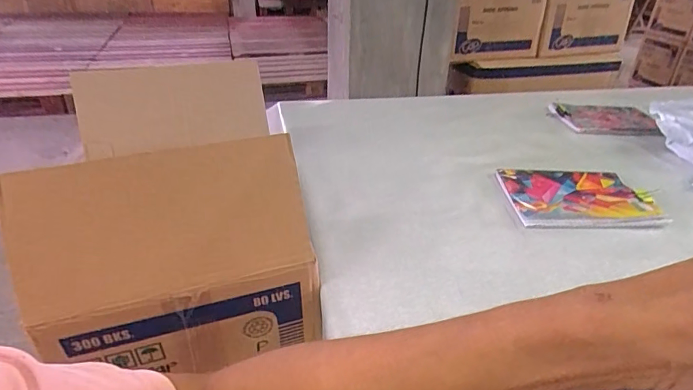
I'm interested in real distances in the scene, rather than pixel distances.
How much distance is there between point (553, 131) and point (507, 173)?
201mm

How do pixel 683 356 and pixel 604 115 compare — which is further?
pixel 604 115

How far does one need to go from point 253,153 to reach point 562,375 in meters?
0.35

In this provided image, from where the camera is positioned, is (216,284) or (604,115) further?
(604,115)

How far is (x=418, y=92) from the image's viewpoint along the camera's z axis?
3.511ft

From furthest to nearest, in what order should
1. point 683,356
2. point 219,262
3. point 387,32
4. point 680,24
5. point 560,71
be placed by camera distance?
1. point 680,24
2. point 560,71
3. point 387,32
4. point 219,262
5. point 683,356

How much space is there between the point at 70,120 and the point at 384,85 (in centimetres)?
198.4

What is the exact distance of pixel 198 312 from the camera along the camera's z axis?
459mm

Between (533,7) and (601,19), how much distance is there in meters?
0.18

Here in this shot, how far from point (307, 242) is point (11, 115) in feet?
8.55

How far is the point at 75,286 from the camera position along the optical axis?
41.6 centimetres

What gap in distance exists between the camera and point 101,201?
0.42 m

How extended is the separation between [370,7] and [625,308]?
3.071ft

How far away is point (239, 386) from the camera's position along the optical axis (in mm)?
252

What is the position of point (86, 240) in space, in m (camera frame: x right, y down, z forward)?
(-0.244, 0.042, 0.419)

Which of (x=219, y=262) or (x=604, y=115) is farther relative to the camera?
(x=604, y=115)

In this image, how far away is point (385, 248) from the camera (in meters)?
0.57

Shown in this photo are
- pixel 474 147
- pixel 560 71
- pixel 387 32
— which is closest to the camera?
pixel 474 147

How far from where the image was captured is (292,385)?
9.13 inches

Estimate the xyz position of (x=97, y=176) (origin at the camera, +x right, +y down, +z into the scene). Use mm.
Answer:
(-230, -17, 413)

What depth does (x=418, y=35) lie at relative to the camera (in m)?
1.00

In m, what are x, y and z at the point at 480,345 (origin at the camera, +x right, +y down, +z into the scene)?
(0.055, 0.062, 0.185)

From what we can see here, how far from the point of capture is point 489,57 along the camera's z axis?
3.659 ft
